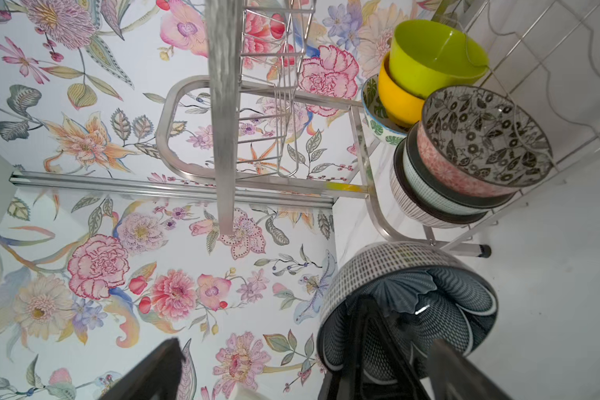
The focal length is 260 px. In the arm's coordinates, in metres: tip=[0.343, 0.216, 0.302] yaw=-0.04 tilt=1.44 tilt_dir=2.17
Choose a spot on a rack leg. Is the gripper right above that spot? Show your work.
Rack leg: pixel (477, 251)
Where the gripper would land: right of the image
Offset right in the image: about -0.157 m
Offset up in the image: about 0.096 m
Image right, in the arm's axes = (cos(yaw), sin(yaw)) = (cos(-0.04), sin(-0.04)) = (0.999, -0.040)
Image up, in the arm's axes = (-sin(yaw), cos(yaw)) = (0.040, 0.999)
Move = offset right * image right + offset up * image up = -0.157 * (0.999, -0.040) + 0.096 * (0.040, 0.999) = (-0.153, 0.102) m
New position = tip + move = (0.343, 0.216) + (-0.153, 0.102) = (0.190, 0.318) m
Length of the move = sqrt((-0.153)^2 + 0.102^2) = 0.184 m
Lined up (within 0.02 m)? 0.184 >= 0.02, so no
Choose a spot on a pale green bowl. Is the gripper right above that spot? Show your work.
Pale green bowl: pixel (435, 56)
Where the gripper would land: right of the image
Offset right in the image: about -0.081 m
Offset up in the image: about 0.316 m
Image right, in the arm's axes = (cos(yaw), sin(yaw)) = (cos(-0.04), sin(-0.04)) = (0.999, -0.040)
Image up, in the arm's axes = (-sin(yaw), cos(yaw)) = (0.040, 0.999)
Move = offset right * image right + offset up * image up = -0.081 * (0.999, -0.040) + 0.316 * (0.040, 0.999) = (-0.068, 0.319) m
New position = tip + move = (0.343, 0.216) + (-0.068, 0.319) = (0.275, 0.535) m
Length of the move = sqrt((-0.068)^2 + 0.319^2) = 0.326 m
Lined up (within 0.02 m)? 0.326 >= 0.02, so no
